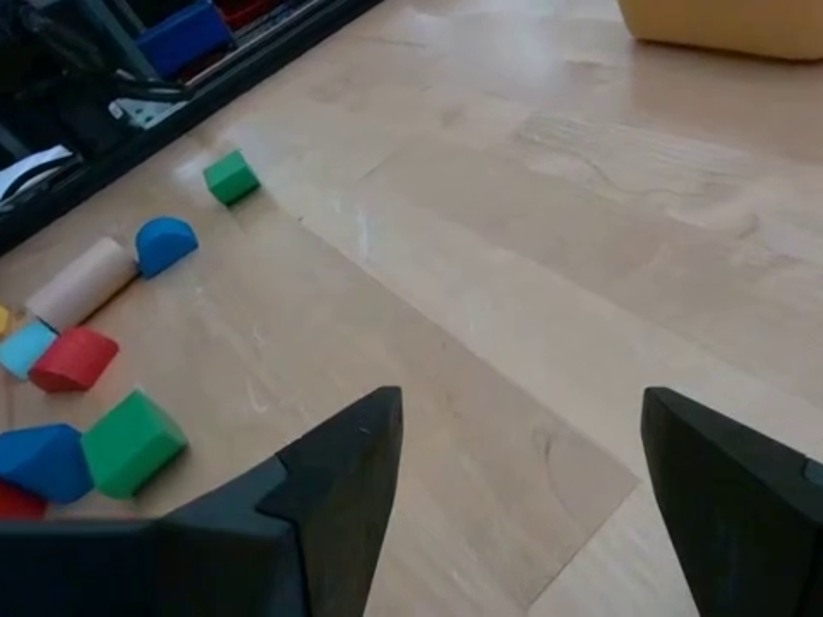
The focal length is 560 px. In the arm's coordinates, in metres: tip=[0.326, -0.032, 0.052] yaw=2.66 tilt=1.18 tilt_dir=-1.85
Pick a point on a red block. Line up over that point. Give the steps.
Red block: at (67, 369)
Going straight down, the gripper lands at: (607, 529)
Error right in the image: about -0.257 m
Error up in the image: about 0.116 m
Image right, in the arm's axes = (cos(yaw), sin(yaw)) = (cos(2.66), sin(2.66)) = (-0.886, 0.463)
Image up, in the arm's axes = (-sin(yaw), cos(yaw)) = (-0.463, -0.886)
Move = error right * image right + error up * image up = -0.257 * (-0.886, 0.463) + 0.116 * (-0.463, -0.886) = (0.174, -0.222) m
Goal = tip + move = (0.326, -0.032) + (0.174, -0.222) = (0.500, -0.254) m
Length of the move = sqrt(0.174^2 + (-0.222)^2) = 0.282 m
Lined up already (within 0.02 m)? 0.282 >= 0.02, so no
